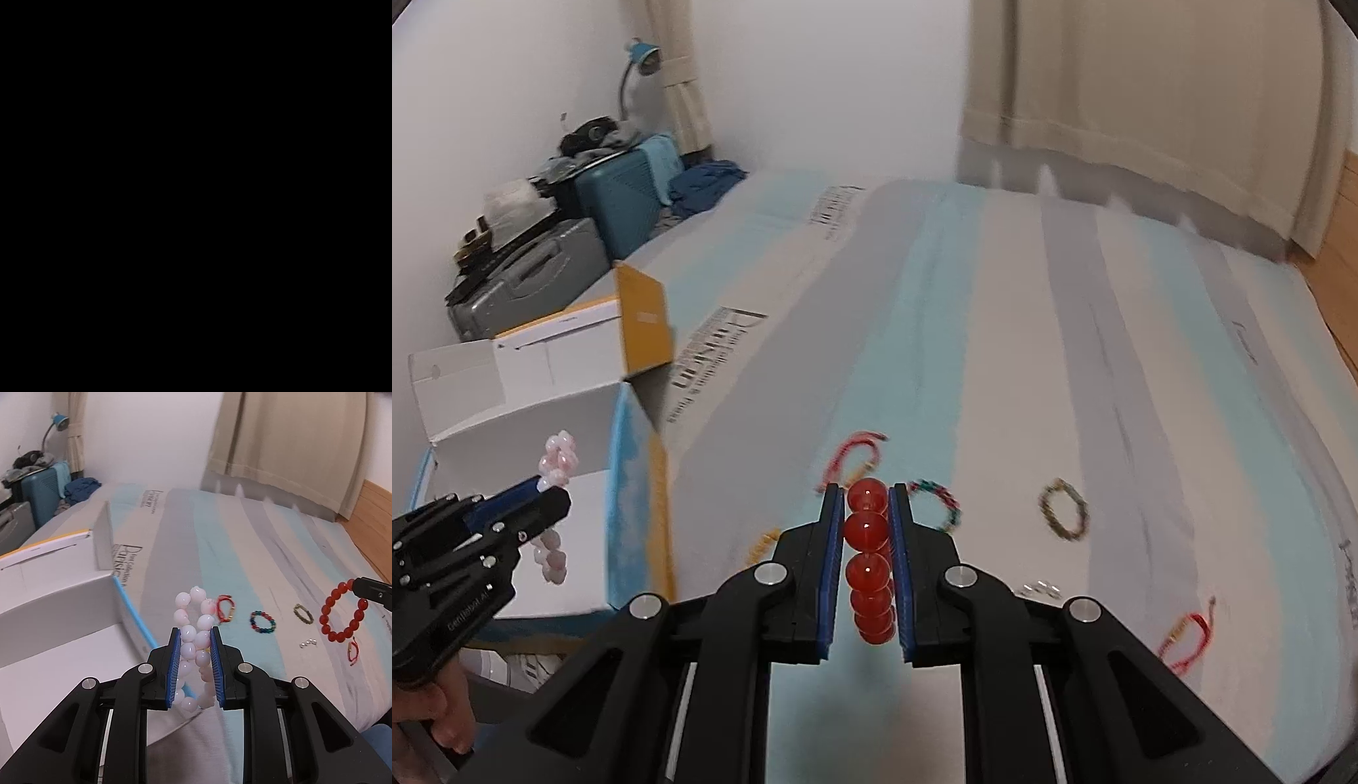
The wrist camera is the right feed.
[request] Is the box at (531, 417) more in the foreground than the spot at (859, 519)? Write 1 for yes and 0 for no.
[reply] 0
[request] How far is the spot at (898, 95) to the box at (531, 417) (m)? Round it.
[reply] About 1.13 metres apart.
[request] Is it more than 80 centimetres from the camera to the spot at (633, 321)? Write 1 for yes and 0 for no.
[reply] 0
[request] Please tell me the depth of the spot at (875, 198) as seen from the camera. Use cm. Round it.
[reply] Depth: 95 centimetres.
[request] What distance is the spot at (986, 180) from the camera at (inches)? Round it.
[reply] The camera is 41 inches from the spot at (986, 180).
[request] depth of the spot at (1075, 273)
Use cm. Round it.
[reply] Roughly 72 centimetres.
